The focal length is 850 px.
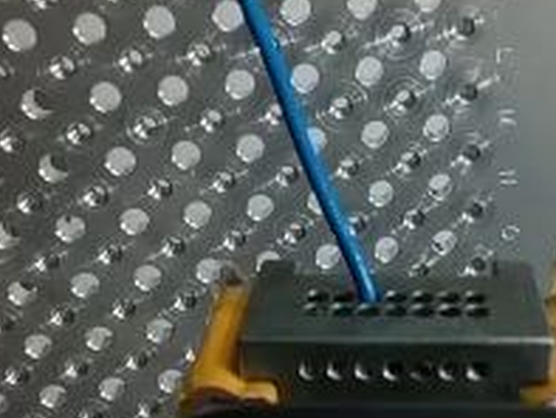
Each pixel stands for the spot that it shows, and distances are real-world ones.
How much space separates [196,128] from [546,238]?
5.28 inches

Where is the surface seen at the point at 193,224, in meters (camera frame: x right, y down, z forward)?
(-0.030, 0.006, 0.312)

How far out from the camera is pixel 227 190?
308mm

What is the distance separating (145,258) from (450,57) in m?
0.13

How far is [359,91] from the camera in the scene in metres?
0.29

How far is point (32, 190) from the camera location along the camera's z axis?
1.015 feet

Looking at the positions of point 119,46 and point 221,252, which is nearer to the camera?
point 119,46

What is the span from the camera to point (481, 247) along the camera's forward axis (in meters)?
0.31

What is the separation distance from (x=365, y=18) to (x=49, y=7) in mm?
100

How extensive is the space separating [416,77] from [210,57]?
6.9 cm

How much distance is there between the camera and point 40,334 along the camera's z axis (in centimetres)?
32.9

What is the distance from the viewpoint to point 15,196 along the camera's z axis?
310 mm

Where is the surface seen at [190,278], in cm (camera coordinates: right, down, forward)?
(-3.2, 2.6, 31.8)

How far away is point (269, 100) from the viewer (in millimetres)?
297

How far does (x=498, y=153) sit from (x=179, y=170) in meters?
0.11

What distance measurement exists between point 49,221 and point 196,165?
0.06 metres

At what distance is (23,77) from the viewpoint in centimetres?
29.7

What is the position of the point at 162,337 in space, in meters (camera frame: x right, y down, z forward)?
(-0.043, 0.049, 0.327)

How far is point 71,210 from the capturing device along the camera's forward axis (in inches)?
12.24
